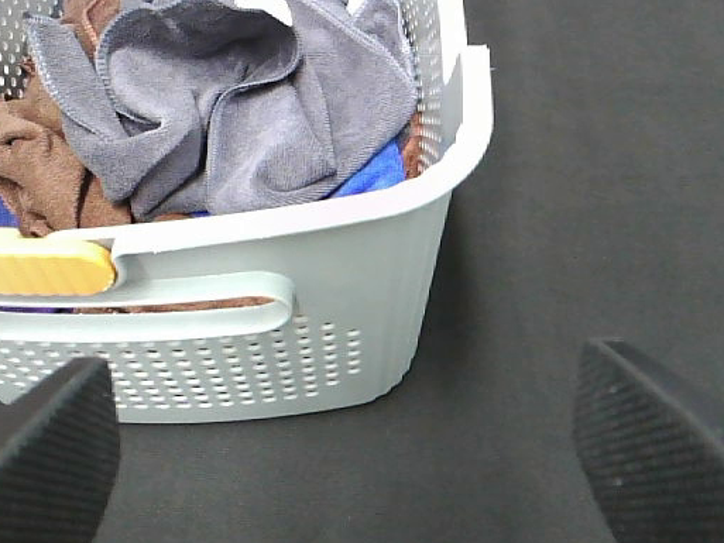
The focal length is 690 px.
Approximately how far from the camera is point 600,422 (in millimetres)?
115

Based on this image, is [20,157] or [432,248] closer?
[432,248]

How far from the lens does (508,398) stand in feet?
1.245

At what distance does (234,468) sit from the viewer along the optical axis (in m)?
0.359

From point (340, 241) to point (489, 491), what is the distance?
0.189 metres

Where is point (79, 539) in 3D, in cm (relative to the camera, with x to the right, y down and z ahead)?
(-4.2, 4.0, 10.7)

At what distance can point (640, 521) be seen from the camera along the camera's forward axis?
0.344 feet

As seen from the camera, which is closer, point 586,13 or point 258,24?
point 258,24

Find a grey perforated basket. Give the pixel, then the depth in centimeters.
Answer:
[356,272], 24.3 centimeters

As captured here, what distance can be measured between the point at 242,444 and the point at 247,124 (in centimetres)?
17.3

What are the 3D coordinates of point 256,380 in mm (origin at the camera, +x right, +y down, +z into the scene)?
(-47, 48, 313)

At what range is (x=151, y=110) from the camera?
1.153 ft

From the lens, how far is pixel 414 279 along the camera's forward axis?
265mm

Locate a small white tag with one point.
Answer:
(261, 4)

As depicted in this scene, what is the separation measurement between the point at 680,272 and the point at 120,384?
31.9 centimetres

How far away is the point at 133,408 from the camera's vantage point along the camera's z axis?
0.338 m

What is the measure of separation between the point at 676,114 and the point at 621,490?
1.463 ft

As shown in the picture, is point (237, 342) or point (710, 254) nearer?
point (237, 342)

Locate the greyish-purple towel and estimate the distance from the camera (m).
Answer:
(234, 85), 0.413 m

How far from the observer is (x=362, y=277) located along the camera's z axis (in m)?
0.247
